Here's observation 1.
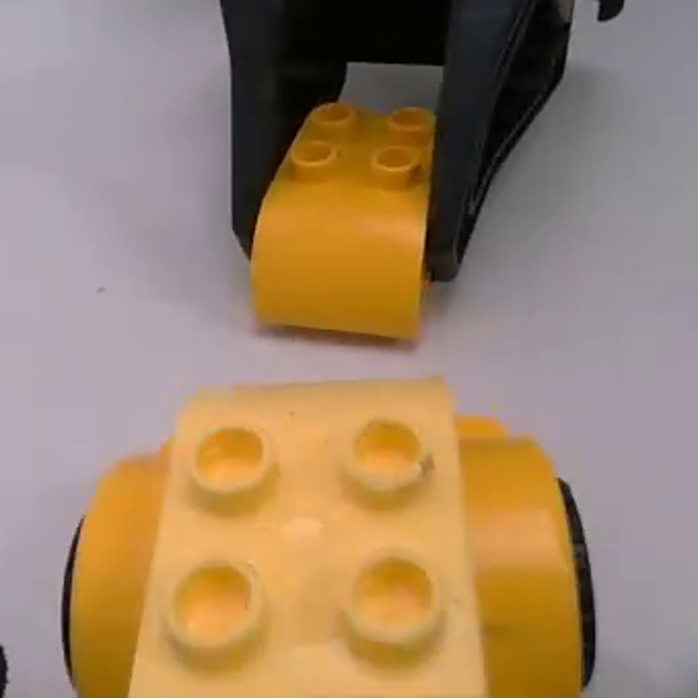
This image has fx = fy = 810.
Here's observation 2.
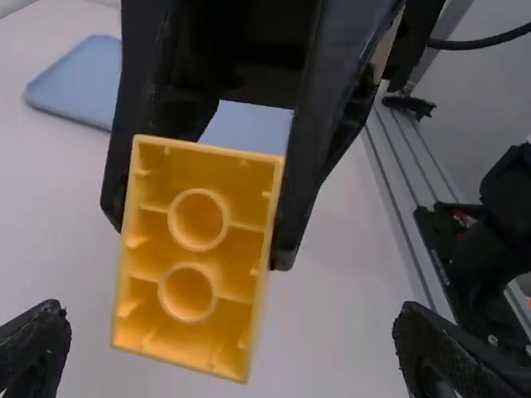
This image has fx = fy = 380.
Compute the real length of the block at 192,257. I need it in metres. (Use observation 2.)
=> 0.047 metres
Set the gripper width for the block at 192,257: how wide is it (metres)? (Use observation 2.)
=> 0.031 metres
